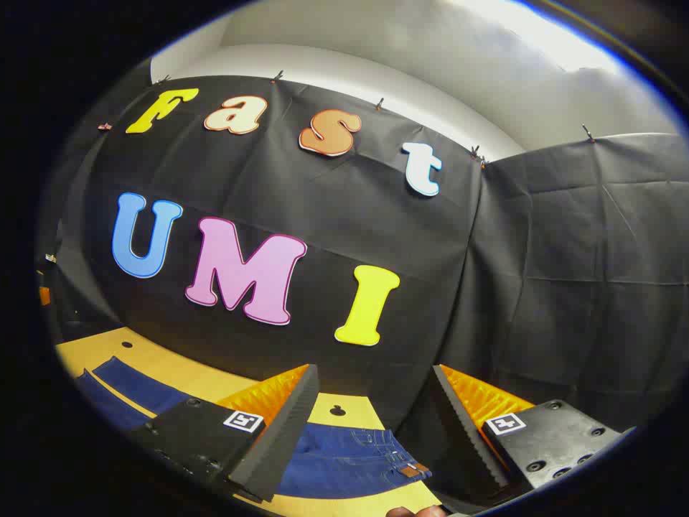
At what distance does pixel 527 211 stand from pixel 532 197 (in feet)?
0.241

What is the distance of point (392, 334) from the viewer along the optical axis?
794 mm

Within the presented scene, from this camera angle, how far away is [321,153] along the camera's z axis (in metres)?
0.751

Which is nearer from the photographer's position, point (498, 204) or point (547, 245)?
point (547, 245)

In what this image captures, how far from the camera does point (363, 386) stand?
78.0 centimetres

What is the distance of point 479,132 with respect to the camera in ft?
3.850

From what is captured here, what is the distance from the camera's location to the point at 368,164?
782mm

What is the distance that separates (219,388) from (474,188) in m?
1.381

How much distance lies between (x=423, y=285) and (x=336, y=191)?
19.84 inches

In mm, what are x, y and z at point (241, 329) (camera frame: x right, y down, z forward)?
(-351, 261, 681)

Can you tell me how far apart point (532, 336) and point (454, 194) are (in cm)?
70.3

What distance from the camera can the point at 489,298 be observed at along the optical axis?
27.59 inches

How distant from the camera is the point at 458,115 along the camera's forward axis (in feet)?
3.725

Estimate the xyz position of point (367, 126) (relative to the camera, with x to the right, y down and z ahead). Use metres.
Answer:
(0.076, -0.611, 0.793)

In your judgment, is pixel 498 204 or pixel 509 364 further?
pixel 498 204

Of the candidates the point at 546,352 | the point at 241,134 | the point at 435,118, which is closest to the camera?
the point at 546,352

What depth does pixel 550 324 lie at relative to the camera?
47.1cm

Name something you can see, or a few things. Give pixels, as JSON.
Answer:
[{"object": "waist", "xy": [358, 449]}]
